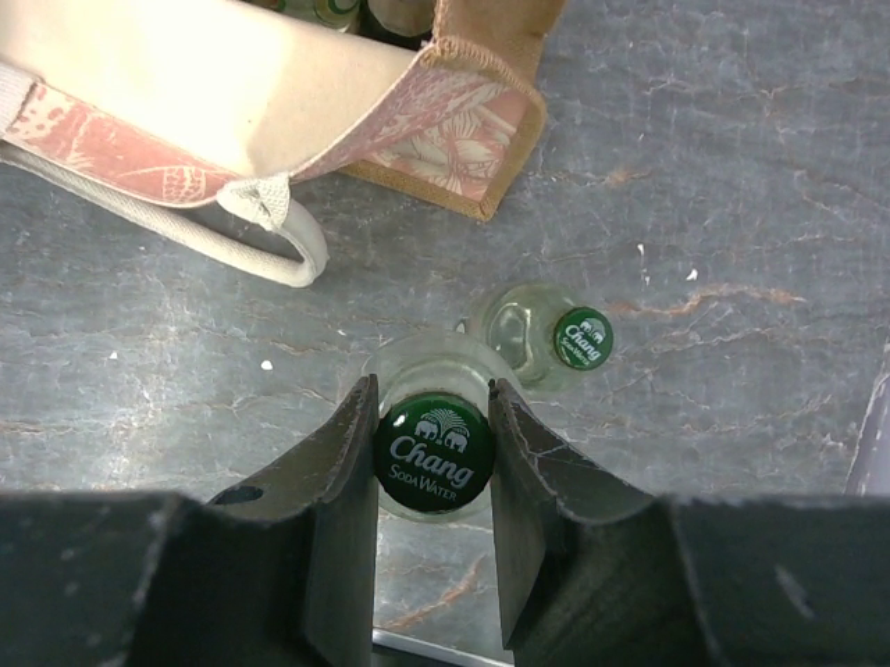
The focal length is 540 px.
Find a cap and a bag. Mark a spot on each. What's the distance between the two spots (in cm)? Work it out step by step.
Cap: at (434, 441), depth ≈ 10.1 cm
Bag: at (153, 107), depth ≈ 23.1 cm
Gap across the image ≈ 17.0 cm
Depth gap = 23.1 - 10.1 = 13.0 cm
Straight-line distance = sqrt(gap across the image^2 + depth gap^2) = sqrt(17.0^2 + 13.0^2) = 21.4 cm
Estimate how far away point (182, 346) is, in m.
0.360
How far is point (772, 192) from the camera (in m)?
0.429
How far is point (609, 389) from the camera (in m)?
0.406
